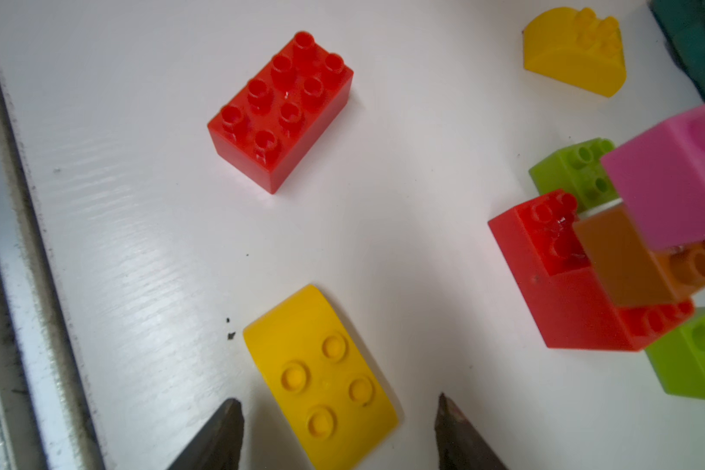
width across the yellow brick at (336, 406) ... 3.2 centimetres
